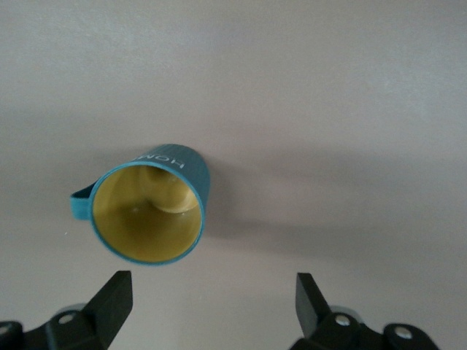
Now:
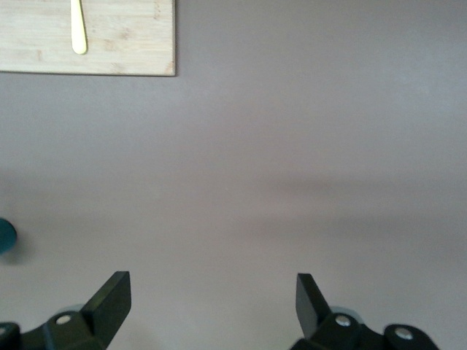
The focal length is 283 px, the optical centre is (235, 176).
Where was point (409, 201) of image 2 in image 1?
[363, 285]
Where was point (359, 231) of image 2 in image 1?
[280, 319]
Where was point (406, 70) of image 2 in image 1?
[392, 71]
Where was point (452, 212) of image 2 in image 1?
[424, 306]
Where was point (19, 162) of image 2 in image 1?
out of view
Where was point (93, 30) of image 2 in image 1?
out of view
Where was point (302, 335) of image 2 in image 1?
on the gripper
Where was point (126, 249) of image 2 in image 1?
out of view
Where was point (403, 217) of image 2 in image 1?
[350, 306]
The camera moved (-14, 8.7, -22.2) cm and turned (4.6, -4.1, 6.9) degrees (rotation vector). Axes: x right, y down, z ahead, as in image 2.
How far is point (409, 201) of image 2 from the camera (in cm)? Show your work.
Same point in image 1: (363, 285)
Lens distortion: small
Without the rotation = (363, 285) rotated by (-4.6, 4.1, -6.9) degrees = (408, 298)
Disparity in y = 298 − 201 = 97 px
Pixels from centre = 298 − 176 = 122 px
Depth = (focal length × move down − pixels from centre × move ahead) ÷ disparity = (283 × 8.7 − 122 × (-22.2)) ÷ 97 = (2462.1 − (-2708.4)) ÷ 97 = 5170.5 ÷ 97 = 53.3 cm
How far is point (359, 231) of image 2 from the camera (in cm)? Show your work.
Same point in image 1: (280, 319)
Lens distortion: small
Without the rotation = (280, 319) rotated by (-4.6, 4.1, -6.9) degrees = (323, 343)
Disparity in y = 343 − 231 = 112 px
Pixels from centre = 343 − 176 = 167 px
Depth = (focal length × move down − pixels from centre × move ahead) ÷ disparity = (283 × 8.7 − 167 × (-22.2)) ÷ 112 = (2462.1 − (-3707.4)) ÷ 112 = 6169.5 ÷ 112 = 55.1 cm
